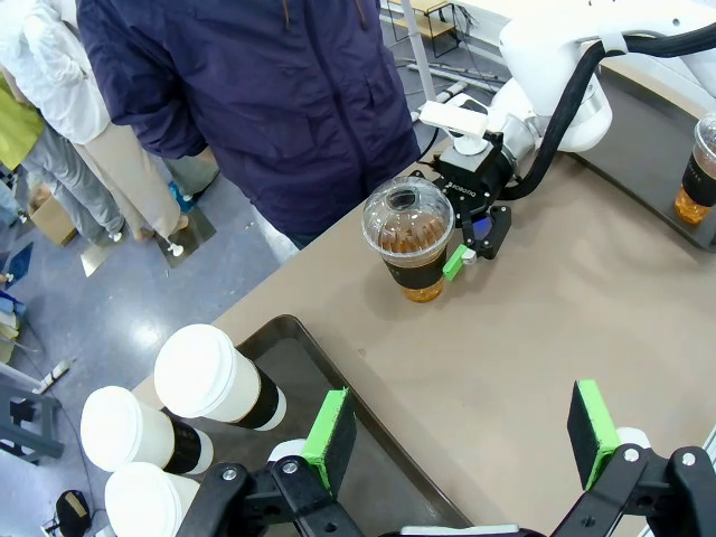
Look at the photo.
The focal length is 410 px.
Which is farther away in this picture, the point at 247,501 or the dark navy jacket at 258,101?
the dark navy jacket at 258,101
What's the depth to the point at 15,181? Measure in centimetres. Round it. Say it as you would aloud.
two hundred eleven centimetres
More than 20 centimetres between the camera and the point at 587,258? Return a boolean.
true
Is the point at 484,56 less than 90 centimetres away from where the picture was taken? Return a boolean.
false
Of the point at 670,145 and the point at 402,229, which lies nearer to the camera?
the point at 402,229
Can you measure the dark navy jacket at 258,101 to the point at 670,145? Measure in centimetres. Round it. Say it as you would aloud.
sixty-eight centimetres
